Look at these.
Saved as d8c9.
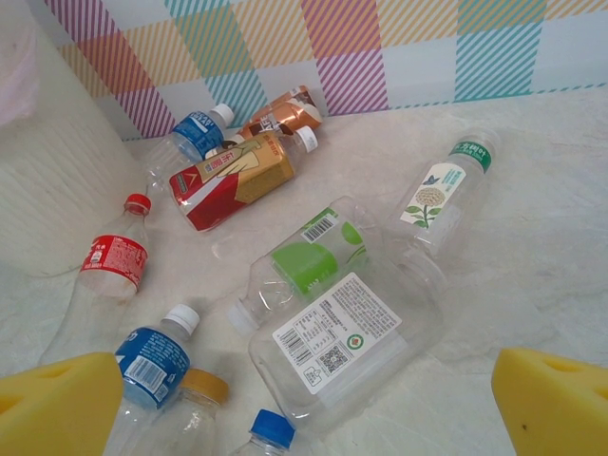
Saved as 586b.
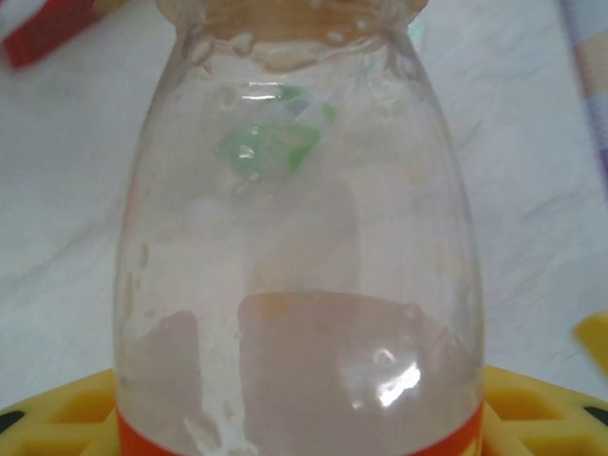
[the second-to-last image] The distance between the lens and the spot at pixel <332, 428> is 11 inches.
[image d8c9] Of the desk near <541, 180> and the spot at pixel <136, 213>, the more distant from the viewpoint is the spot at pixel <136, 213>.
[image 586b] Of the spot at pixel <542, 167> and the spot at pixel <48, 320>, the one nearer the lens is the spot at pixel <48, 320>.
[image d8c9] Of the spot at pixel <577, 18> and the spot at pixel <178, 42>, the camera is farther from the spot at pixel <178, 42>.
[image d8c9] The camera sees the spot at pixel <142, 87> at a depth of 23 inches.
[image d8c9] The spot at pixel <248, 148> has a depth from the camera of 17 inches.
